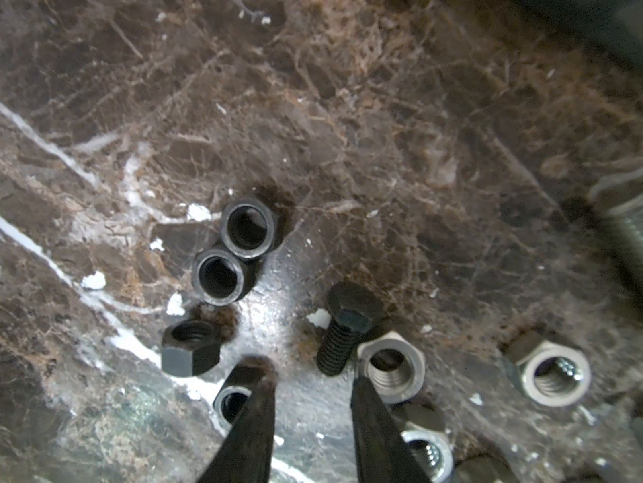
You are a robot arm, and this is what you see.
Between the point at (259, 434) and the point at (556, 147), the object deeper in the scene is the point at (556, 147).
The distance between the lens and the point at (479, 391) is 11 centimeters.
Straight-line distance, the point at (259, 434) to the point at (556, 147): 12 centimeters.
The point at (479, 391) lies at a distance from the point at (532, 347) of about 3 centimeters.
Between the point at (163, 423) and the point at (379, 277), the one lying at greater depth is the point at (163, 423).
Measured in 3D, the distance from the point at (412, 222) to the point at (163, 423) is 14 centimeters.
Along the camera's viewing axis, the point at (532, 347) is 10 centimeters out.
